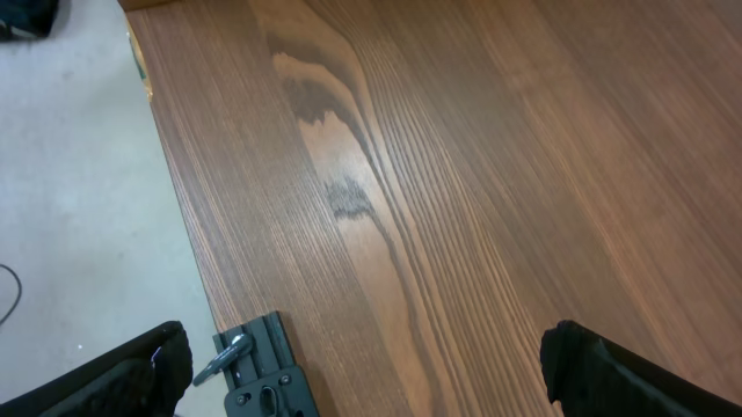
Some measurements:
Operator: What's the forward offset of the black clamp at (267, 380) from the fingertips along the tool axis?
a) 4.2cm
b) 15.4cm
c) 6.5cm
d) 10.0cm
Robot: b
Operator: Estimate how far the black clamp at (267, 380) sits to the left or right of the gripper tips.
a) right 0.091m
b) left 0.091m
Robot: b
